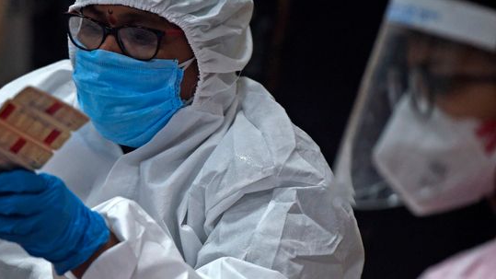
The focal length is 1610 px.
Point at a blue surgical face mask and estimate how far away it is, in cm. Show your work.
Location: (127, 94)
Endpoints: (74, 78), (178, 109)
Apparent span = √((178 − 74)² + (109 − 78)²) = 109 px
Actual span ≈ 12.5 cm
Depth = focal length × actual span ÷ apparent span = 1610 × 12.5 ÷ 109 = 184.6 cm
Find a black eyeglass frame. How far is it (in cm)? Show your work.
Location: (116, 36)
Endpoints: (66, 28), (182, 34)
Apparent span = √((182 − 66)² + (34 − 28)²) = 116 px
Actual span ≈ 13.3 cm
Depth = focal length × actual span ÷ apparent span = 1610 × 13.3 ÷ 116 = 184.6 cm
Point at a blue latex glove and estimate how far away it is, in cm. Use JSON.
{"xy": [38, 217], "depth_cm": 158.7}
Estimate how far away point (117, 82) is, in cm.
183.5
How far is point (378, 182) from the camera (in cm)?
153.7
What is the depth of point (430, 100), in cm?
146.8
